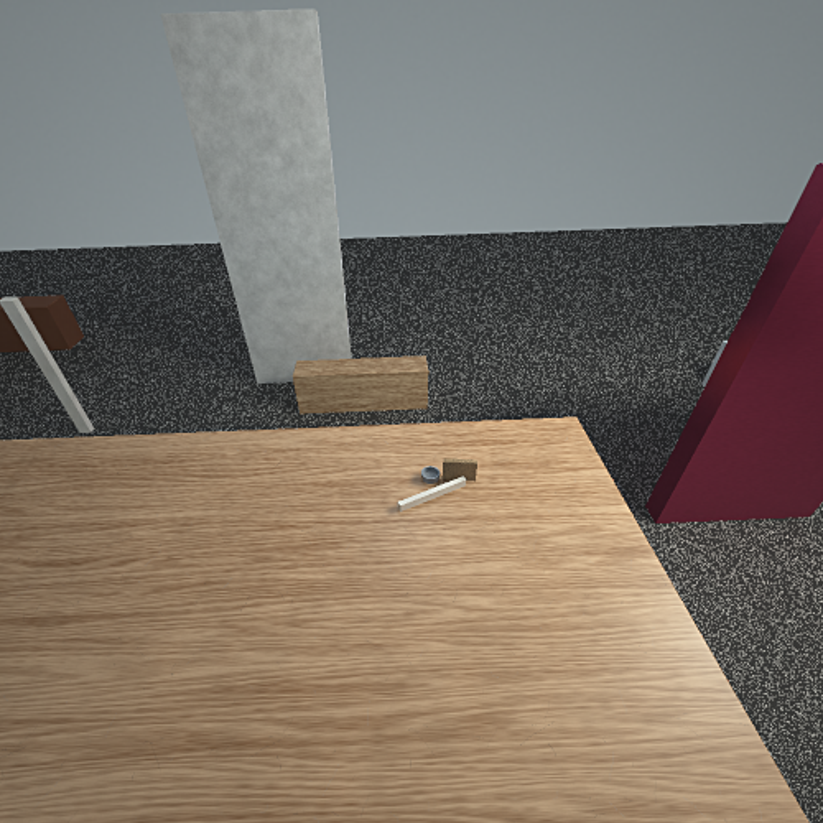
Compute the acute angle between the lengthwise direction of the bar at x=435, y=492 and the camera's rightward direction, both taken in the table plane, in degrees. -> about 29°
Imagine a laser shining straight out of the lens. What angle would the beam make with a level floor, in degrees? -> about 35°
